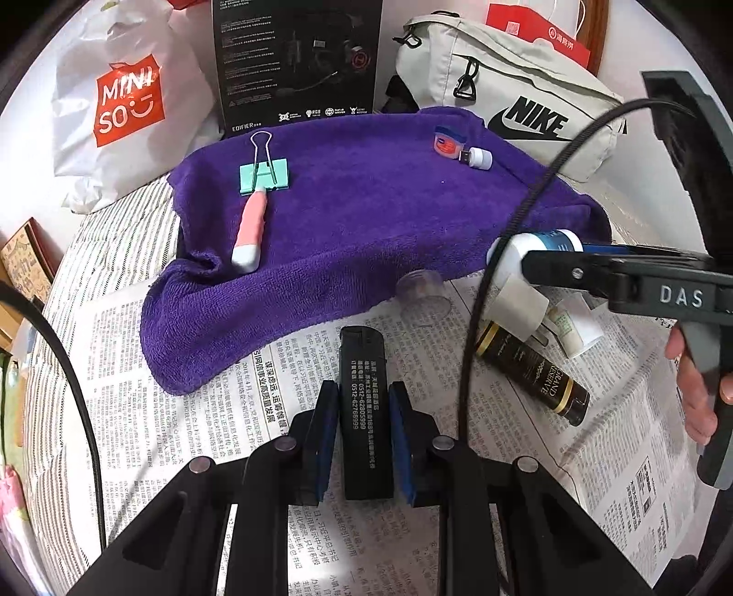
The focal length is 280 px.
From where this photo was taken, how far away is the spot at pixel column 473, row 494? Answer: roughly 5.4 cm
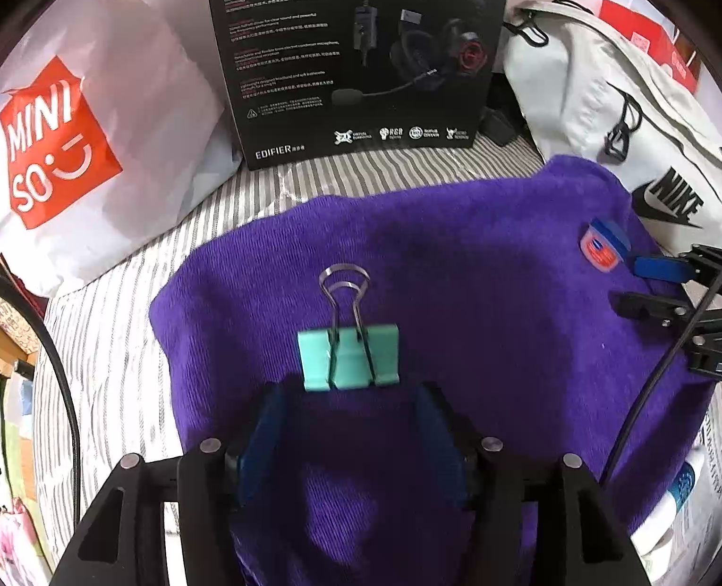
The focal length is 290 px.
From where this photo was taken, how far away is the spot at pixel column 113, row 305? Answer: roughly 14.9 cm
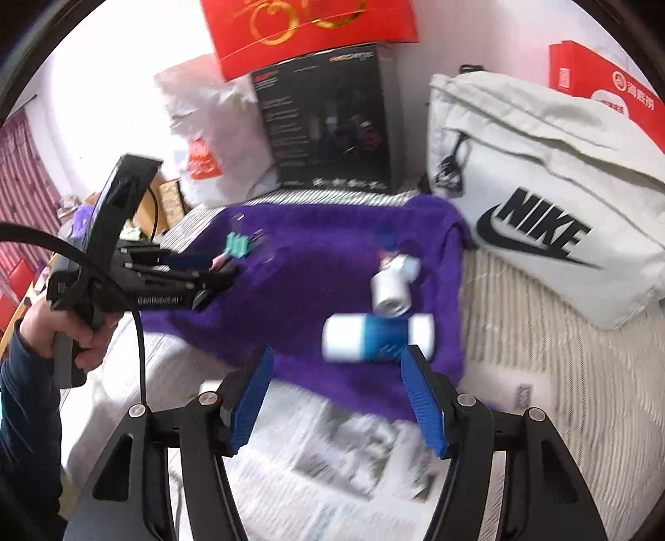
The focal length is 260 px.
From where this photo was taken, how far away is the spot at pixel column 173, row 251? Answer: roughly 22.8 cm
